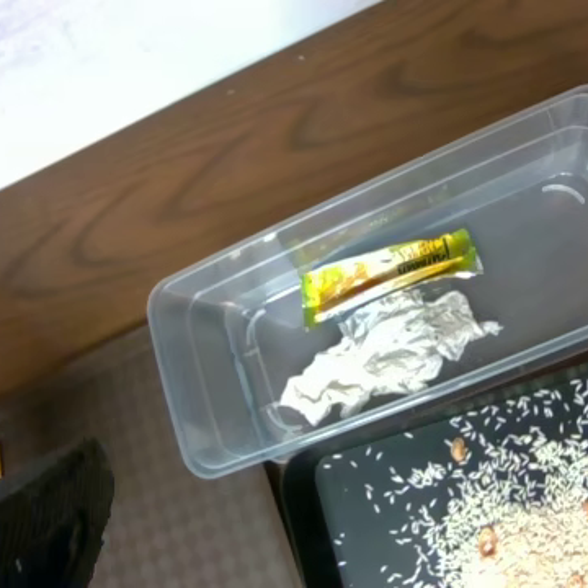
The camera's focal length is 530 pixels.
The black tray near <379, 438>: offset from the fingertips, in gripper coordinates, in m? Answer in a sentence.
Using the gripper's own axes, the move from the fingertips to the black tray near <379, 438> is 0.008 m to the right, 0.193 m down and 0.243 m forward.
